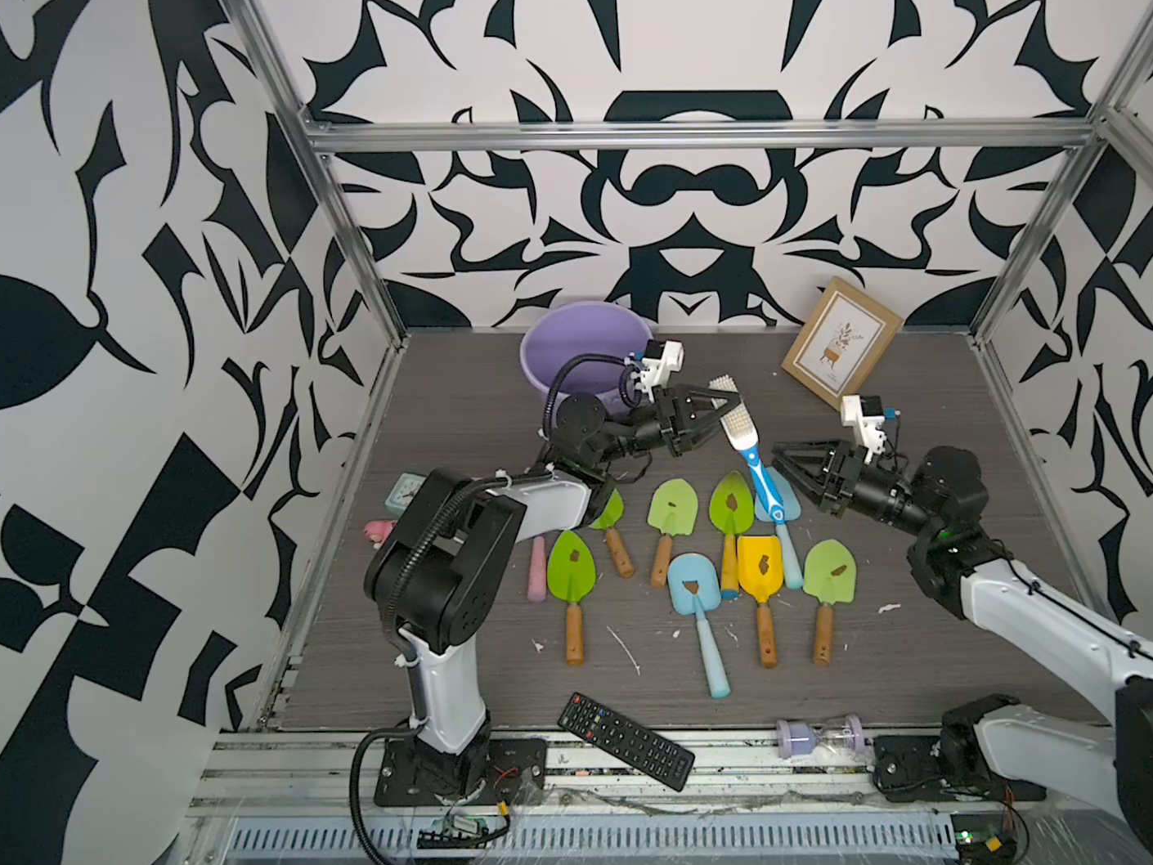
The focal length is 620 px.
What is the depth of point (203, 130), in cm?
75.2
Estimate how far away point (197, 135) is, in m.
0.745
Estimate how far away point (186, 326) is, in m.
0.734
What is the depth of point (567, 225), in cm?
109.4
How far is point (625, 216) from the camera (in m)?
1.070
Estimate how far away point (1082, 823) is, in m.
0.726
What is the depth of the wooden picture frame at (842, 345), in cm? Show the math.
True size ≈ 15.5 cm
Edge pixels: (805, 320), (879, 370)
Size in pixels = √((879 - 805)² + (370 - 320)²) = 89 px
Distance from the camera = focal length · true size / size in pixels = 620 · 15.5 / 89 = 108.0 cm
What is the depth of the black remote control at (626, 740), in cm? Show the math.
True size ≈ 17.6 cm
Edge pixels: (564, 707), (689, 774)
Size in pixels = √((689 - 564)² + (774 - 707)²) = 142 px
Distance from the camera = focal length · true size / size in pixels = 620 · 17.6 / 142 = 76.8 cm
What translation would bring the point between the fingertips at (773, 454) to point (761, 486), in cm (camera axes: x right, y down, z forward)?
-1.5, 3.8, -0.7
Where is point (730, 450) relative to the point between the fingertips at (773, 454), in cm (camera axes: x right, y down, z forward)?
-5.1, -0.4, 0.6
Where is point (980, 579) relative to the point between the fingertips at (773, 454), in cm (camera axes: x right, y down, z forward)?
17.1, 10.5, -15.9
